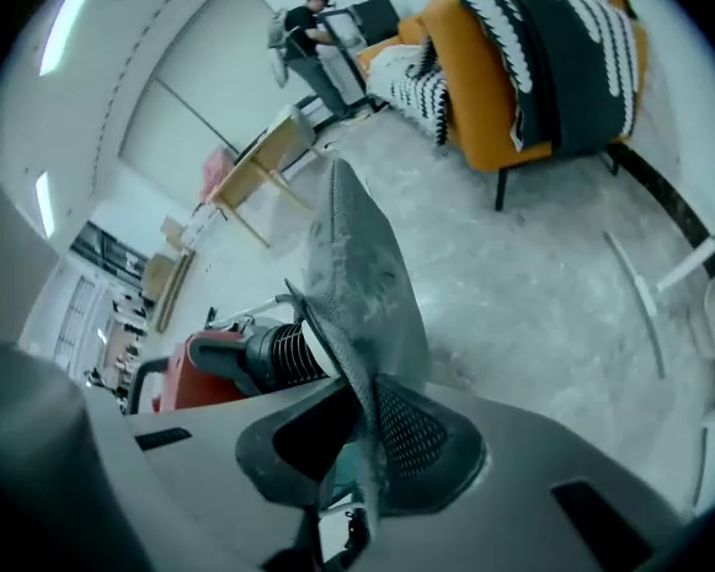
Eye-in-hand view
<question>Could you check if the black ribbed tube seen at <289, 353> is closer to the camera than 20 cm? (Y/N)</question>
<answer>Y</answer>
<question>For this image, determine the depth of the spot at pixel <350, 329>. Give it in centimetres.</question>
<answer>10.4 cm.</answer>
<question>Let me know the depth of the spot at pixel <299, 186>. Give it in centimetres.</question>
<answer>137.1 cm or so.</answer>
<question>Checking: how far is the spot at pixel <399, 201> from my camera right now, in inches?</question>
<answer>I'd estimate 27.6 in.</answer>
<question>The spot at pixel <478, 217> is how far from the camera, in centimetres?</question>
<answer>The depth is 49.7 cm.</answer>
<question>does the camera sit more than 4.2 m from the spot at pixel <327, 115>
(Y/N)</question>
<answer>N</answer>
